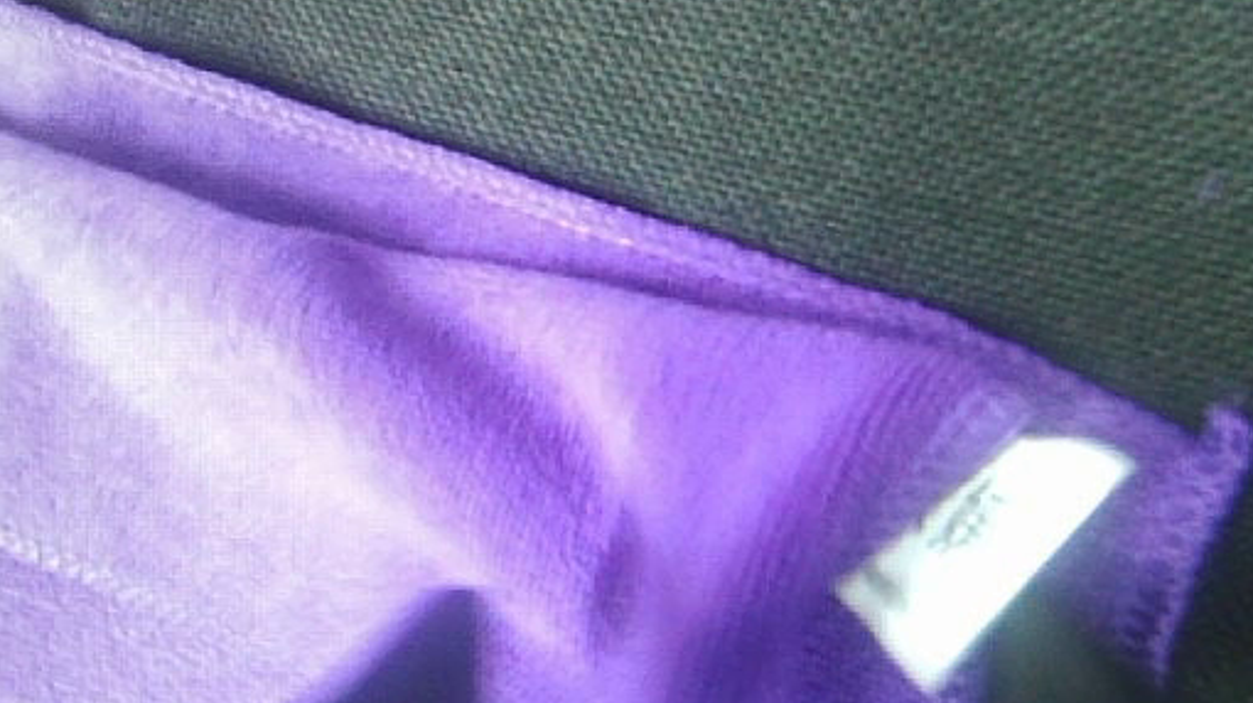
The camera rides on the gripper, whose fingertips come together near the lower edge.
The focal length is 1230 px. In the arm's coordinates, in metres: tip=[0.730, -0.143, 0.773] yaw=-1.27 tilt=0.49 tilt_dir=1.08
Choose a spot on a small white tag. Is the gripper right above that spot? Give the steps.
Small white tag: at (895, 591)
Going straight down, the gripper lands at: (742, 658)
Gap right in the image: about 0.015 m
Gap up in the image: about 0.008 m
Image right, in the arm's axes = (cos(yaw), sin(yaw)) = (cos(-1.27), sin(-1.27)) = (0.296, -0.955)
Image up, in the arm's axes = (-sin(yaw), cos(yaw)) = (0.955, 0.296)
Move = gap right * image right + gap up * image up = 0.015 * (0.296, -0.955) + 0.008 * (0.955, 0.296) = (0.012, -0.012) m
Goal = tip + move = (0.730, -0.143) + (0.012, -0.012) = (0.742, -0.155) m
Distance to move = sqrt(0.012^2 + (-0.012)^2) = 0.017 m
Lined up (within 0.02 m)? 0.017 < 0.02, so yes
